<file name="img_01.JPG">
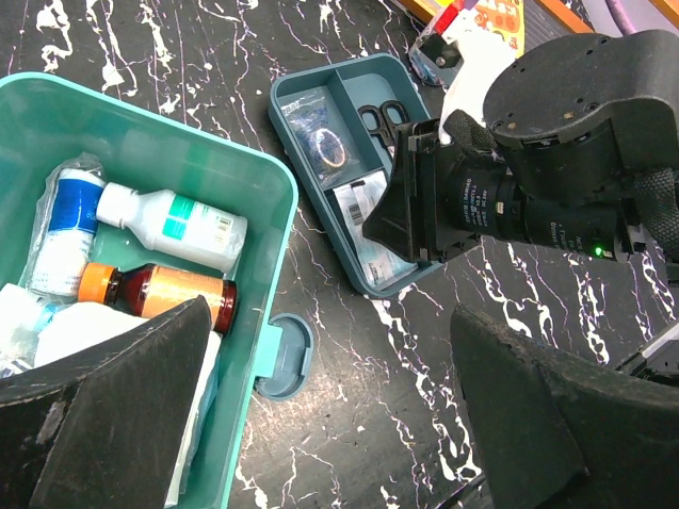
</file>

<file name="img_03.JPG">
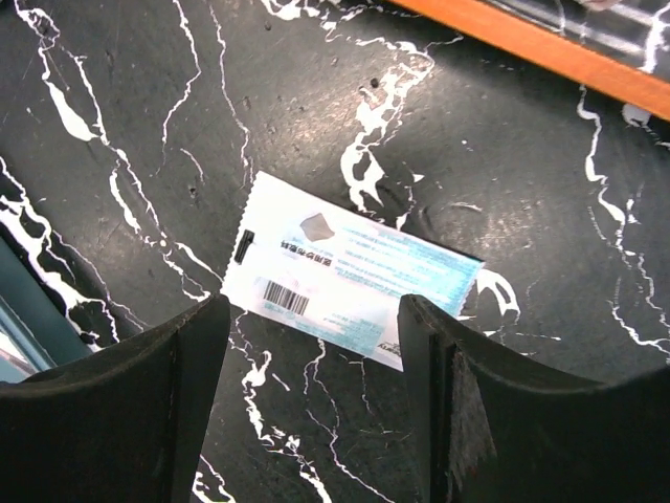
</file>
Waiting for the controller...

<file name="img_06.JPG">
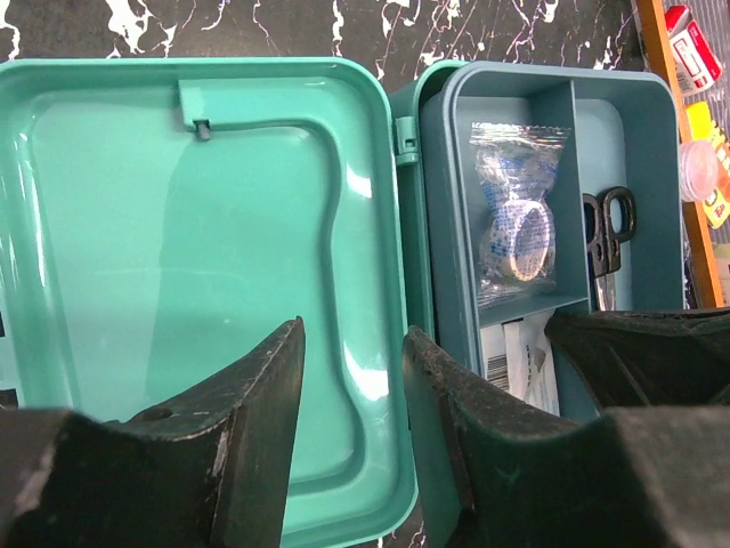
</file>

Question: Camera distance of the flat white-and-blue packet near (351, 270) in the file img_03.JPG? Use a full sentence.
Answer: The camera is separated from the flat white-and-blue packet near (351, 270) in the file img_03.JPG by 6.9 inches.

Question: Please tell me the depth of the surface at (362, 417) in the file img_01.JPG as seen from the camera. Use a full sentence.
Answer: In camera coordinates, the surface at (362, 417) in the file img_01.JPG has a depth of 14.2 inches.

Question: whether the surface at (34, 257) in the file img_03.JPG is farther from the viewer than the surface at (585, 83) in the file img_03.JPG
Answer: Yes.

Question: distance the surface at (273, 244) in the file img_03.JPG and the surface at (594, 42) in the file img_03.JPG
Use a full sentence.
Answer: The straight-line distance between the surface at (273, 244) in the file img_03.JPG and the surface at (594, 42) in the file img_03.JPG is 5.6 inches.

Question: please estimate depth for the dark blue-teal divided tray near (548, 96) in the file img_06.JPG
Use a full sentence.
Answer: The distance between the lens and the dark blue-teal divided tray near (548, 96) in the file img_06.JPG is 8.7 inches.

